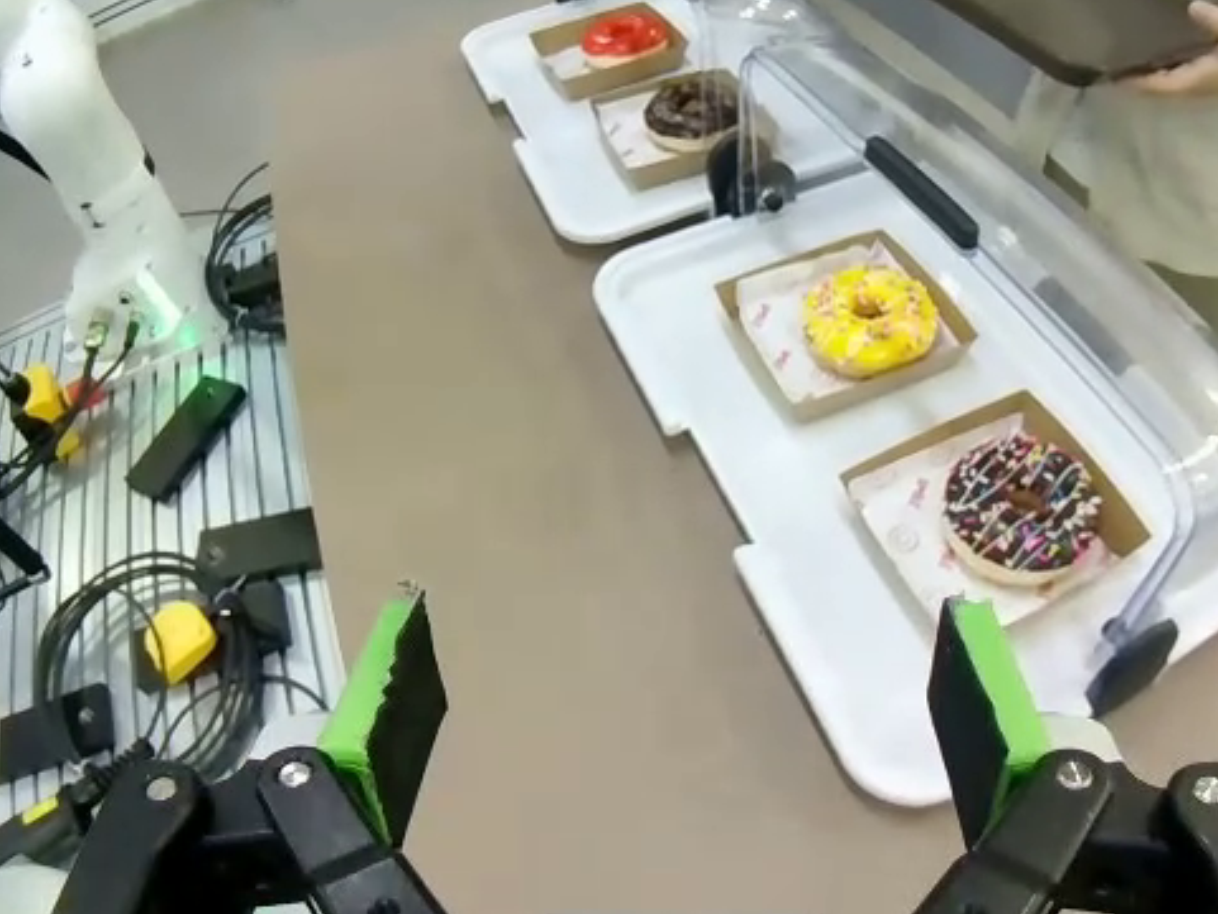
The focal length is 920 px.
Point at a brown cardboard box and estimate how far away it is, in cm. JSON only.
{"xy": [862, 391], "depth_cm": 60.1}
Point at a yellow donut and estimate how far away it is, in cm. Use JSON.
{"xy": [869, 315], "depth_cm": 64.6}
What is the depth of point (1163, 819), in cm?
8.1
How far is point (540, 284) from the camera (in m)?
0.740
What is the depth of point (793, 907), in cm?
40.5
